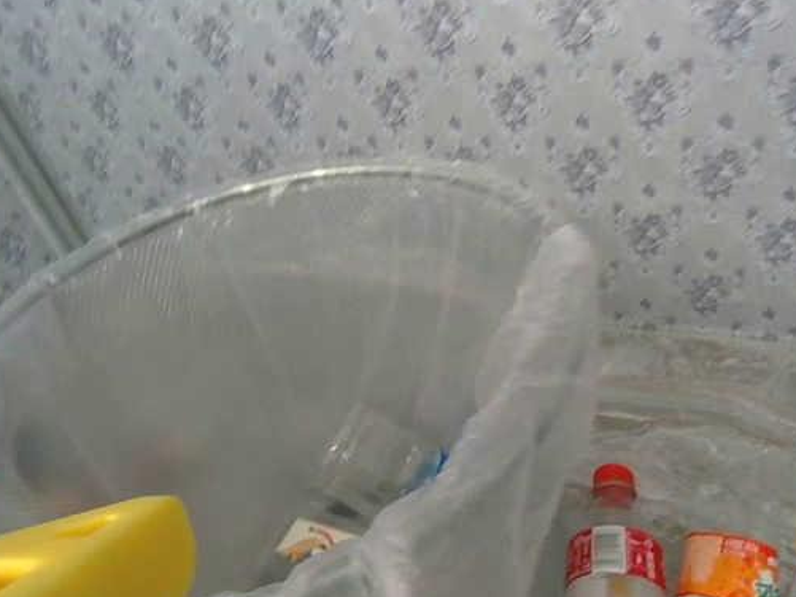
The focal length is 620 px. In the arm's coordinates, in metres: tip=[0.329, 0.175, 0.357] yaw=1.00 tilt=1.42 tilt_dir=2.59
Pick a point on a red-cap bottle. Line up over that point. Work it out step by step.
Red-cap bottle: at (607, 556)
Going straight down, the gripper lands: below the image
Error right in the image: about 0.031 m
Error up in the image: about 0.160 m
Image right, in the arm's axes = (cos(yaw), sin(yaw)) = (cos(1.00), sin(1.00)) = (0.540, 0.841)
Image up, in the arm's axes = (-sin(yaw), cos(yaw)) = (-0.841, 0.540)
Move = error right * image right + error up * image up = 0.031 * (0.540, 0.841) + 0.160 * (-0.841, 0.540) = (-0.118, 0.112) m
Goal = tip + move = (0.329, 0.175) + (-0.118, 0.112) = (0.211, 0.287) m
Distance to move = sqrt((-0.118)^2 + 0.112^2) = 0.163 m
Lined up to begin with (within 0.02 m)? 0.163 >= 0.02, so no
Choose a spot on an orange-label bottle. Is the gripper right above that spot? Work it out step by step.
Orange-label bottle: at (726, 580)
Going straight down, the gripper lands: below the image
Error right in the image: about 0.098 m
Error up in the image: about 0.145 m
Image right, in the arm's axes = (cos(yaw), sin(yaw)) = (cos(1.00), sin(1.00)) = (0.540, 0.841)
Image up, in the arm's axes = (-sin(yaw), cos(yaw)) = (-0.841, 0.540)
Move = error right * image right + error up * image up = 0.098 * (0.540, 0.841) + 0.145 * (-0.841, 0.540) = (-0.069, 0.161) m
Goal = tip + move = (0.329, 0.175) + (-0.069, 0.161) = (0.260, 0.336) m
Distance to move = sqrt((-0.069)^2 + 0.161^2) = 0.175 m
Lined up (within 0.02 m)? 0.175 >= 0.02, so no
